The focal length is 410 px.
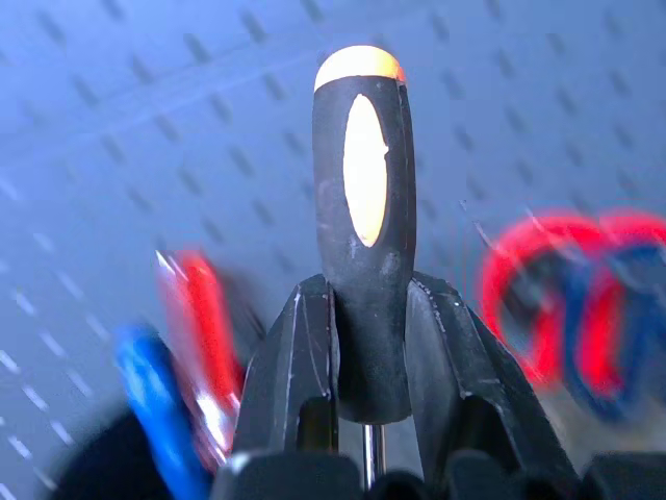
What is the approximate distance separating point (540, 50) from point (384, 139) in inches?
5.72

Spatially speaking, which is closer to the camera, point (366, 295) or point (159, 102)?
point (366, 295)

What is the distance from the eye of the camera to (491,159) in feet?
0.64

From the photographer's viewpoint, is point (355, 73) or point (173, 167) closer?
point (355, 73)

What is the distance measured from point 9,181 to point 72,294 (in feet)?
0.20

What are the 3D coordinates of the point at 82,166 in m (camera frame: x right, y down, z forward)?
(-0.120, -0.041, 0.195)

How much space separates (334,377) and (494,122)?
16.7cm

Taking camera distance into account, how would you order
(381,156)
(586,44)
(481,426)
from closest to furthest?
(481,426) < (381,156) < (586,44)

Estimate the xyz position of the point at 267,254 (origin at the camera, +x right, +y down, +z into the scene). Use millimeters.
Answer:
(-32, 2, 204)

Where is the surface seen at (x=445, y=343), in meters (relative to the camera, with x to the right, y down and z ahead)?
(0.020, 0.016, 0.071)

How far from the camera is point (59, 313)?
20.9cm

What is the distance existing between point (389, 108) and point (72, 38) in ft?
0.57

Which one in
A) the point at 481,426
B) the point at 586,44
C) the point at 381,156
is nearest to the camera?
the point at 481,426

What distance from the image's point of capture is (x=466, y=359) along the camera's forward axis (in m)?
0.07

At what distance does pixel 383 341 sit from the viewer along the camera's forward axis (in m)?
0.09

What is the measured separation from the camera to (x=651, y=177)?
0.19 meters

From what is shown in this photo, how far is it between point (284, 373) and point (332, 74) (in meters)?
0.06

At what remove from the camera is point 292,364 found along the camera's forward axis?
67 millimetres

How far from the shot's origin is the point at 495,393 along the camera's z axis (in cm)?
6.3

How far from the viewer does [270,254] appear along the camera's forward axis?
204 mm

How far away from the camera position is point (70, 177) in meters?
0.20

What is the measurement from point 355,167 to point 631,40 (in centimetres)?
17.9

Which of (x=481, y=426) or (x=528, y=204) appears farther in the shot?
(x=528, y=204)
